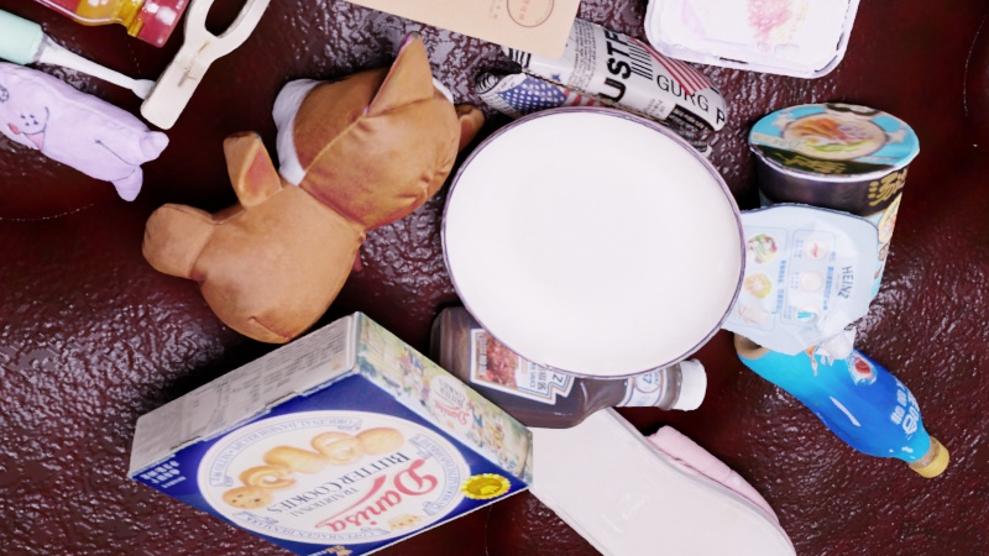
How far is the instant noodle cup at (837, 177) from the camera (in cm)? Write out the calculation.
Edge pixels: (747, 138), (904, 185)
Real size: about 11.3 cm
Apparent size = sqrt((904 - 747)^2 + (185 - 138)^2) = 164 px
Focal length: about 1130 px
Distance from the camera = focal length * real size / apparent size = 1130 * 11.3 / 164 = 77.9 cm
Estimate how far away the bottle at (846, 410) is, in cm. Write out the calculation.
Edge pixels: (745, 337), (923, 477)
Real size: about 17.3 cm
Apparent size = sqrt((923 - 745)^2 + (477 - 337)^2) = 226 px
Distance from the camera = focal length * real size / apparent size = 1130 * 17.3 / 226 = 86.5 cm
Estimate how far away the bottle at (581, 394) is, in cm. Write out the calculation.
Edge pixels: (430, 340), (702, 403)
Real size: about 19.4 cm
Apparent size = sqrt((702 - 430)^2 + (403 - 340)^2) = 279 px
Distance from the camera = focal length * real size / apparent size = 1130 * 19.4 / 279 = 78.6 cm
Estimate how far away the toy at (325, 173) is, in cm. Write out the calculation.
Edge pixels: (418, 35), (177, 277)
Real size: about 20.4 cm
Apparent size = sqrt((418 - 177)^2 + (277 - 35)^2) = 342 px
Distance from the camera = focal length * real size / apparent size = 1130 * 20.4 / 342 = 67.4 cm
